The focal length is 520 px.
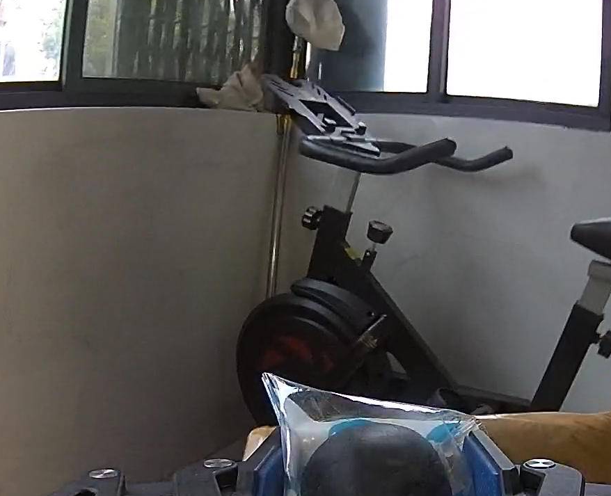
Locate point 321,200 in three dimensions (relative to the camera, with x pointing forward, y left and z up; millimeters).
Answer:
(1492, -43, 137)

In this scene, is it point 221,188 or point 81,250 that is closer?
point 81,250

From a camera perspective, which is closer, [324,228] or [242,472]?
[242,472]

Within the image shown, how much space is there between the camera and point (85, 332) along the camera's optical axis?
3.592 ft

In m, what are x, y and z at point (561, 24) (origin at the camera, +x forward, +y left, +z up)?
(1.176, -0.649, 0.619)

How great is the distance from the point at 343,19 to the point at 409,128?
0.52 metres

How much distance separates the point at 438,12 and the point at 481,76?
0.23 meters

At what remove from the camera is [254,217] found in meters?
1.50

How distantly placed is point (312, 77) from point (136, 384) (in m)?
1.08

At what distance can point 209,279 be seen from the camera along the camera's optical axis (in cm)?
138.5

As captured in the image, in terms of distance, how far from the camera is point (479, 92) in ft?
4.44

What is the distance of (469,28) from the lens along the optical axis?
1.34 meters

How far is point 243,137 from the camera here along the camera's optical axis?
1428 millimetres

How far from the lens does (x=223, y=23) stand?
157.8cm

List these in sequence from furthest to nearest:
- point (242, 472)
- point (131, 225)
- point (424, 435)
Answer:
point (131, 225) → point (424, 435) → point (242, 472)

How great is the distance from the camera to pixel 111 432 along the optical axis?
3.822 feet

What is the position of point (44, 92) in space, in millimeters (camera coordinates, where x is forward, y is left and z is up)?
(1063, 609, 370)

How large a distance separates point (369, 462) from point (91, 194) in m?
1.09

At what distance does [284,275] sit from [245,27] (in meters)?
0.84

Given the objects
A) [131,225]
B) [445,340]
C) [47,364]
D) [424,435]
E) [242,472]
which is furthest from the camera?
[445,340]

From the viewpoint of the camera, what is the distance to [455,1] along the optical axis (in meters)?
1.36

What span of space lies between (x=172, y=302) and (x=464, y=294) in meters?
0.74

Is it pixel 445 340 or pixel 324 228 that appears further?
pixel 445 340
